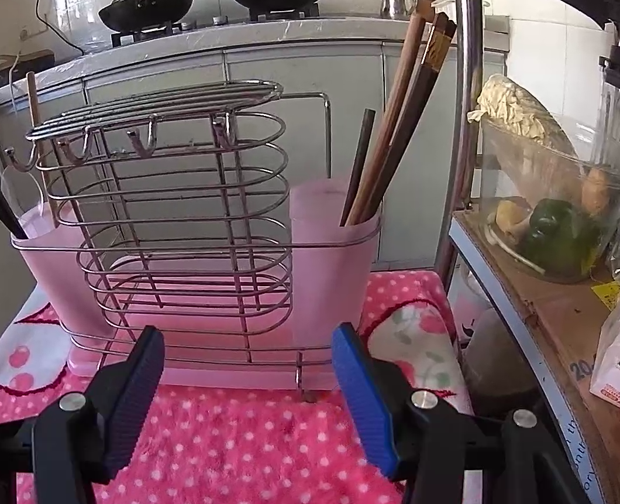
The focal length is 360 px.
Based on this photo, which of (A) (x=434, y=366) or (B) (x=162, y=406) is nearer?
(B) (x=162, y=406)

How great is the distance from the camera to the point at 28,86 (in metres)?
0.197

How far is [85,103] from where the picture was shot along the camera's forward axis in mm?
767

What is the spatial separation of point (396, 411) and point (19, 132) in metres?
1.177

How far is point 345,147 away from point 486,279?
0.604 m

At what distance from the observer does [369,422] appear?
0.084m

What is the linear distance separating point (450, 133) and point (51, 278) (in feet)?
3.192

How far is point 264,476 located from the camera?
229mm

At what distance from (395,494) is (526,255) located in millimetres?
298

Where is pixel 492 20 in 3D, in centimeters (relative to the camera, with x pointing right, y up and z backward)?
(51.9, 59.9, -72.9)

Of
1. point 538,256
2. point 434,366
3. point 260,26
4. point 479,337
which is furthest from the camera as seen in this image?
point 260,26

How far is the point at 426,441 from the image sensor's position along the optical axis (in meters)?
0.068

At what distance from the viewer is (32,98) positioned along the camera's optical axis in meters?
0.202

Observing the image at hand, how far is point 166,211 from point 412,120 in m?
0.921

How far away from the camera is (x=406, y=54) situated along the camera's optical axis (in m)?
0.138

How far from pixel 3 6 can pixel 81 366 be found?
5.812ft

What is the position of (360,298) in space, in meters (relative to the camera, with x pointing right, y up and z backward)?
(0.035, -0.032, -0.247)

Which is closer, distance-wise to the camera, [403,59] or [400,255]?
[403,59]

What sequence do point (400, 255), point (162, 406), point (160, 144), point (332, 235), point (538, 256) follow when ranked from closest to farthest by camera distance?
point (332, 235) < point (162, 406) < point (538, 256) < point (160, 144) < point (400, 255)

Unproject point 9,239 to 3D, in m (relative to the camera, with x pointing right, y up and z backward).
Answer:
(-0.943, 0.032, -0.849)

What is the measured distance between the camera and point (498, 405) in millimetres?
541

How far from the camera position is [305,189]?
9.21 inches

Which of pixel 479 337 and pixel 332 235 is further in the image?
pixel 479 337
